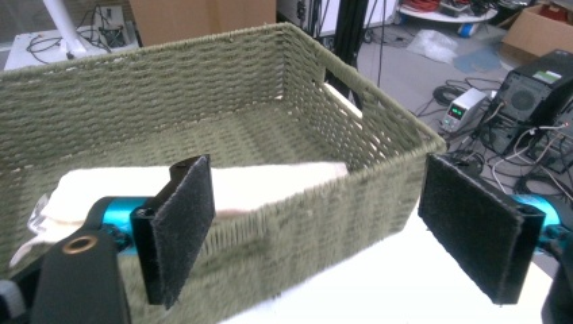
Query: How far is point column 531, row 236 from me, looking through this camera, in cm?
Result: 6.3 centimetres.
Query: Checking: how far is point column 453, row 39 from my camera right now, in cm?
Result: 223.6 centimetres.
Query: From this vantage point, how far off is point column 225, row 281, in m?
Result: 0.200 metres.
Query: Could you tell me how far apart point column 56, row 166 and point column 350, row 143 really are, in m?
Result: 0.343 metres.
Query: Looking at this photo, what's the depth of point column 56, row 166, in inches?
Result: 13.4 inches.
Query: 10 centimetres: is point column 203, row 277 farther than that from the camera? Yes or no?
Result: Yes.
